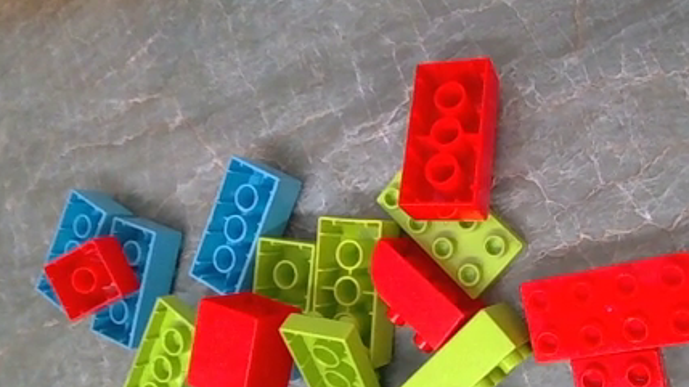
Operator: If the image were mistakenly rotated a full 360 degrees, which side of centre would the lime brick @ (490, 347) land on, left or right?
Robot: right
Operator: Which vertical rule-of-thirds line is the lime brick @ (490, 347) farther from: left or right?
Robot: left
